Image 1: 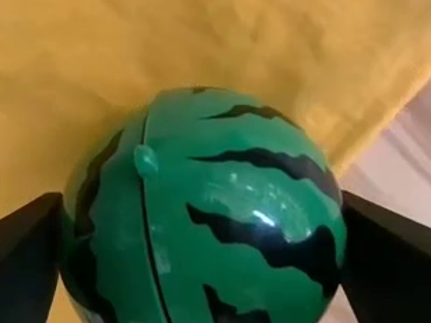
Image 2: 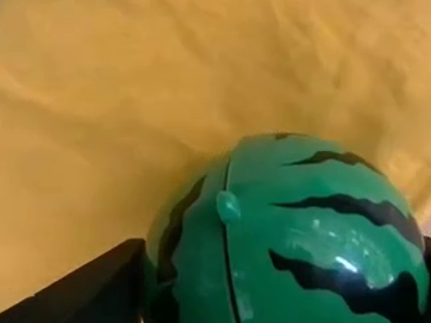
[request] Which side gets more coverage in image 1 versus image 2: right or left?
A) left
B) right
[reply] B
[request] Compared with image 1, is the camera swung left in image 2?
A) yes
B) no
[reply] A
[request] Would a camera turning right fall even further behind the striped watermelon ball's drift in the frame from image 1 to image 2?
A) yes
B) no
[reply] B
